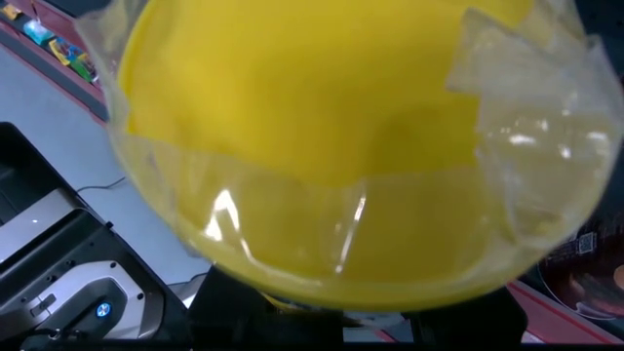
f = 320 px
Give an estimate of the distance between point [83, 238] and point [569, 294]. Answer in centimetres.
Estimated: 54.1 cm.
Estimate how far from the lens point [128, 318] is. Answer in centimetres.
I'd estimate 38.3 cm.
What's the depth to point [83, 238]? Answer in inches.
Roughly 17.4 in.
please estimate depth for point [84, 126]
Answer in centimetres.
168.1 cm from the camera.
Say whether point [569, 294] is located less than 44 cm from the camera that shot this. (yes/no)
yes
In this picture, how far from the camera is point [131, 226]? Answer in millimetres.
1405 mm.
